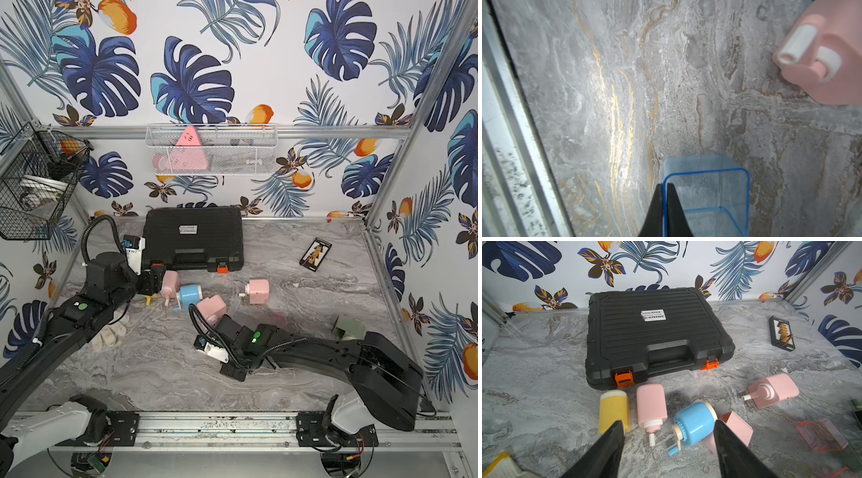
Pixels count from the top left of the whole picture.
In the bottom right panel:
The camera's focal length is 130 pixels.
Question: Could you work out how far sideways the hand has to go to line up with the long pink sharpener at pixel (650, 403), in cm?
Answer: left: 3.5 centimeters

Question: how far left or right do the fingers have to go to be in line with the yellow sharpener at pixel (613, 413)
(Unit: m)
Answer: left: 0.093 meters

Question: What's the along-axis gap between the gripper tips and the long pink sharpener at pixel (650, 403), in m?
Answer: 0.117 meters

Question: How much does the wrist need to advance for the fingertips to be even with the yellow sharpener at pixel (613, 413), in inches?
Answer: 3.7 inches

